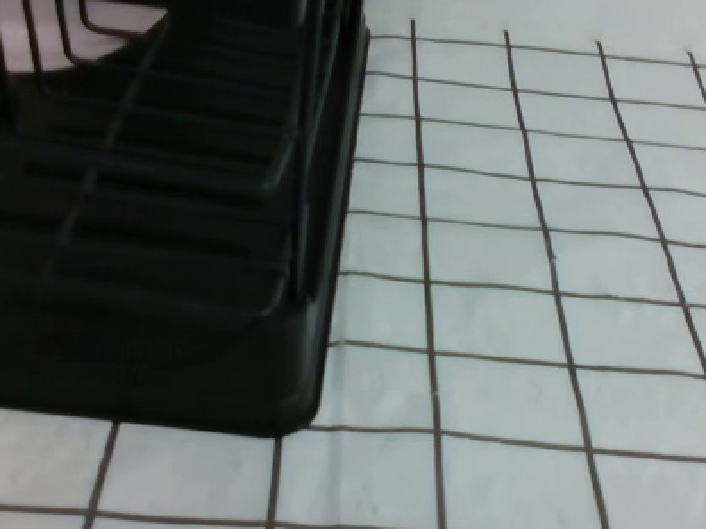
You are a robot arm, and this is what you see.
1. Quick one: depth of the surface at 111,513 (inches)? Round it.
13 in
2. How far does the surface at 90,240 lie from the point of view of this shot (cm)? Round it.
36 cm
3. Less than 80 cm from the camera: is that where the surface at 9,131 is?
yes
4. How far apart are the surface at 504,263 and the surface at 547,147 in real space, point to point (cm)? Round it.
11 cm
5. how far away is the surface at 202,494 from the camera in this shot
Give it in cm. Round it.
34 cm
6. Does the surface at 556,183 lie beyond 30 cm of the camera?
yes
